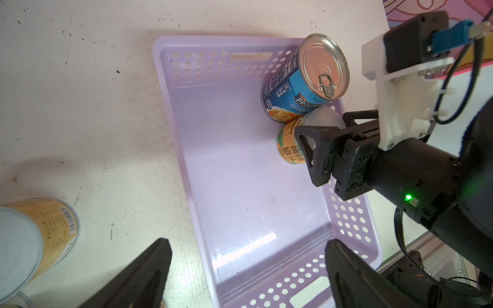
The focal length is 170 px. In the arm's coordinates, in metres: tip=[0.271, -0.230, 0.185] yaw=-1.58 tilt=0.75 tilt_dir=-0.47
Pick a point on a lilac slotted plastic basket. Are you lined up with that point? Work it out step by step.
Lilac slotted plastic basket: at (267, 219)
Spot straight below the gripper: (201, 209)
Error right in the picture ≈ 0.108 m
Error up in the picture ≈ -0.020 m
Picture right, in the arm's axes = (cos(yaw), sin(yaw)) = (cos(-1.58), sin(-1.58)) = (-0.009, -1.000)
Picture up, in the arm's axes = (-sin(yaw), cos(yaw)) = (1.000, -0.009)
Move = error right × picture right + error up × picture up = 0.108 × (-0.009, -1.000) + (-0.020) × (1.000, -0.009) = (-0.021, -0.108) m
Goal = tip + move = (0.271, -0.230) + (-0.021, -0.108) = (0.250, -0.338) m
Length of the move = √((-0.021)² + (-0.108)²) = 0.110 m
Lined up (within 0.02 m)? 0.110 ≥ 0.02, so no
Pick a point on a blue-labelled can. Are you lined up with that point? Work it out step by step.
Blue-labelled can: at (310, 80)
Spot straight below the gripper: (201, 209)
Error right in the picture ≈ 0.110 m
Error up in the picture ≈ 0.153 m
Picture right, in the arm's axes = (cos(yaw), sin(yaw)) = (cos(-1.58), sin(-1.58)) = (-0.009, -1.000)
Picture up, in the arm's axes = (-sin(yaw), cos(yaw)) = (1.000, -0.009)
Move = error right × picture right + error up × picture up = 0.110 × (-0.009, -1.000) + 0.153 × (1.000, -0.009) = (0.152, -0.111) m
Goal = tip + move = (0.271, -0.230) + (0.152, -0.111) = (0.423, -0.341) m
Length of the move = √(0.152² + (-0.111)²) = 0.188 m
Lined up (within 0.02 m)? 0.188 ≥ 0.02, so no
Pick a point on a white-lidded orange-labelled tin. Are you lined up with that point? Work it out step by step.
White-lidded orange-labelled tin: at (52, 231)
Spot straight below the gripper: (201, 209)
Error right in the picture ≈ -0.141 m
Error up in the picture ≈ -0.007 m
Picture right, in the arm's axes = (cos(yaw), sin(yaw)) = (cos(-1.58), sin(-1.58)) = (-0.009, -1.000)
Picture up, in the arm's axes = (-sin(yaw), cos(yaw)) = (1.000, -0.009)
Move = error right × picture right + error up × picture up = -0.141 × (-0.009, -1.000) + (-0.007) × (1.000, -0.009) = (-0.006, 0.141) m
Goal = tip + move = (0.271, -0.230) + (-0.006, 0.141) = (0.265, -0.089) m
Length of the move = √((-0.006)² + 0.141²) = 0.141 m
Lined up (within 0.02 m)? 0.141 ≥ 0.02, so no
